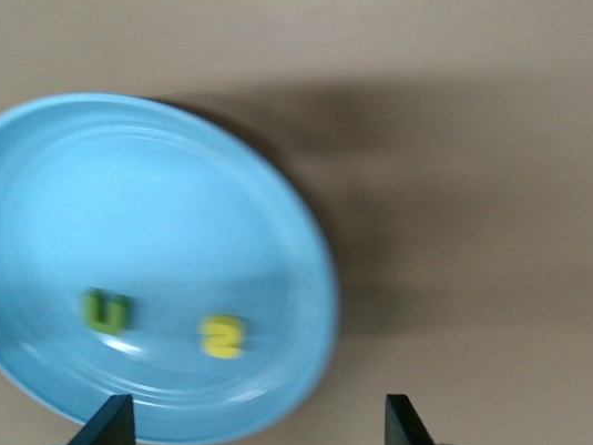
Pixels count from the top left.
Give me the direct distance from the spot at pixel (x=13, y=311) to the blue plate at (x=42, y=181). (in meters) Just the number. 0.08
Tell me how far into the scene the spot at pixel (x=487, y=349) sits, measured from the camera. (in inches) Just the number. 9
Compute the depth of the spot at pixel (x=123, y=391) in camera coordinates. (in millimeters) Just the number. 245
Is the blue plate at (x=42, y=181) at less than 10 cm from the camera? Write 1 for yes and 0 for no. 0
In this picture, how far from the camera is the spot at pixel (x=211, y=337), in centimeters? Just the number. 23
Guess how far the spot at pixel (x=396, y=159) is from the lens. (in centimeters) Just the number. 19
